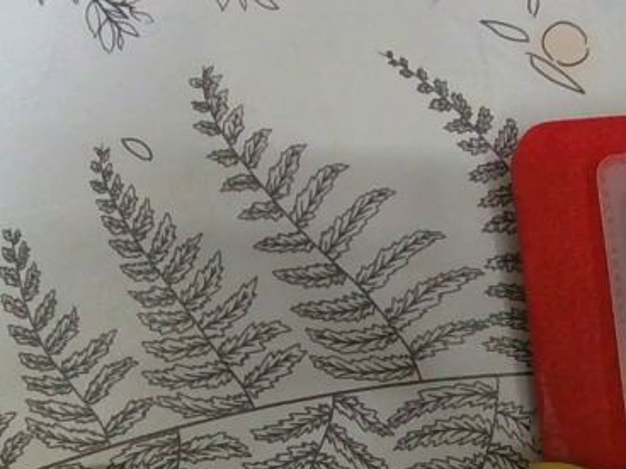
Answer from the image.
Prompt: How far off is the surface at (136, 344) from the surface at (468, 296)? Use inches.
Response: 2 in.

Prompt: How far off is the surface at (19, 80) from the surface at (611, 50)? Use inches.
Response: 4 in.

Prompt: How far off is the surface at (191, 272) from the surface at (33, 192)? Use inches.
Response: 1 in.

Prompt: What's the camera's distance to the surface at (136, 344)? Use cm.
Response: 10 cm.

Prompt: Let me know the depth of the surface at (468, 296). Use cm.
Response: 10 cm.

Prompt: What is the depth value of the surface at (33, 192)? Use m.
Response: 0.10 m.

